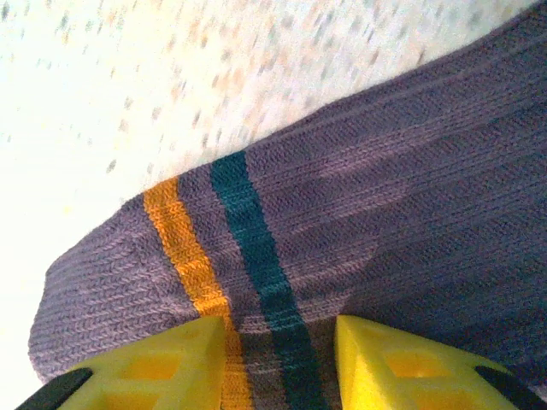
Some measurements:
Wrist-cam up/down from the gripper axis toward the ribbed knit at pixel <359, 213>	up
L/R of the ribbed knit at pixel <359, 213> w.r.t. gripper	right
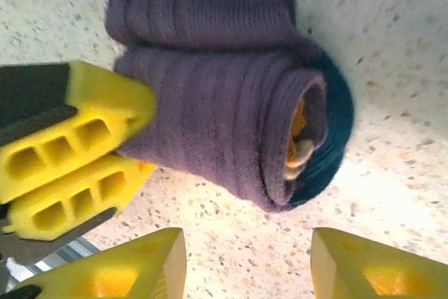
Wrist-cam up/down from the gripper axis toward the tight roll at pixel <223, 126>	up
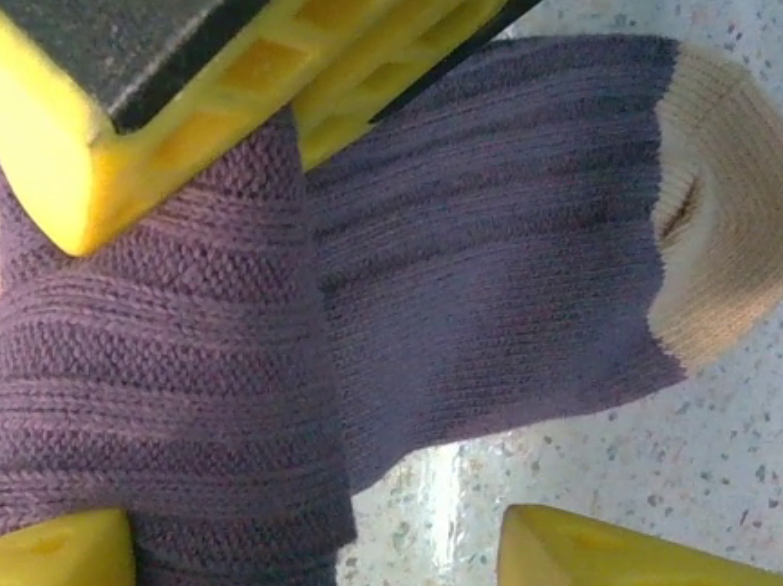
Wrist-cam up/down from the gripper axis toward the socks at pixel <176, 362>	up
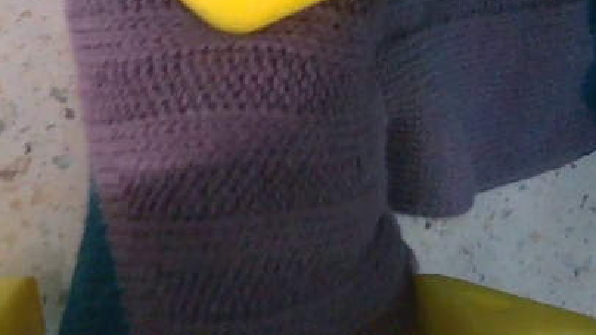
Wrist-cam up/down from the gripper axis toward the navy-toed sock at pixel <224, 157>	up
